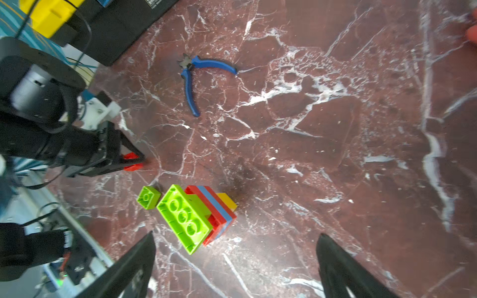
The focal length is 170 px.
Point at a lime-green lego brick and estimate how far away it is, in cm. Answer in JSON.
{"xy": [182, 209], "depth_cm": 18.3}
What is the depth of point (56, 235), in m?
0.377
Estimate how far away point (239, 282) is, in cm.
26.4
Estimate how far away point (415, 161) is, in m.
0.225
